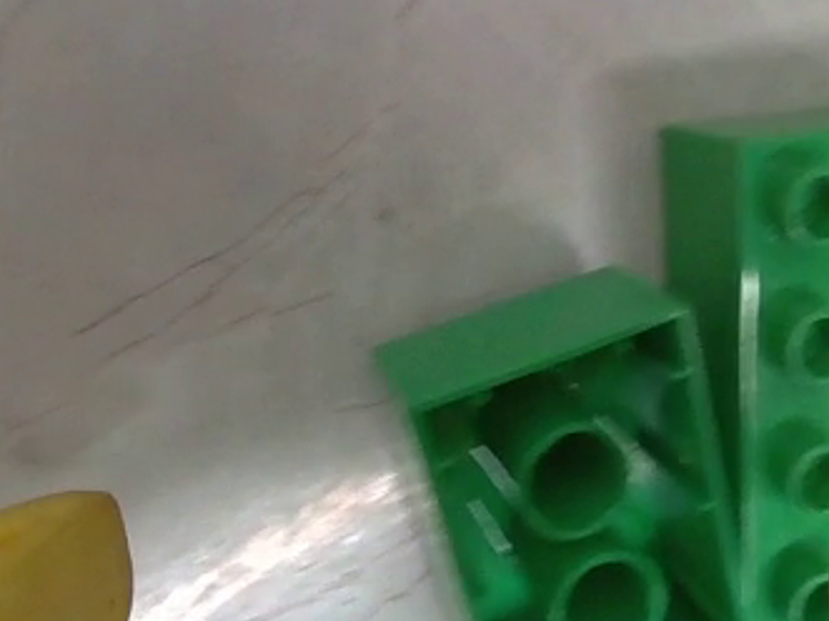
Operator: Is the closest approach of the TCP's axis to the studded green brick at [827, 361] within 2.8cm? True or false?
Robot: false
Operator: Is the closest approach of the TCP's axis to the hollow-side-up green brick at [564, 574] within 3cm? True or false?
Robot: true
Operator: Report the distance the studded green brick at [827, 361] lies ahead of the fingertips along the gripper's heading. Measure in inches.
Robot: Roughly 0.9in.
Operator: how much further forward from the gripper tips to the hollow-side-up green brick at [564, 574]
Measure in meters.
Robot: Roughly 0.008m.
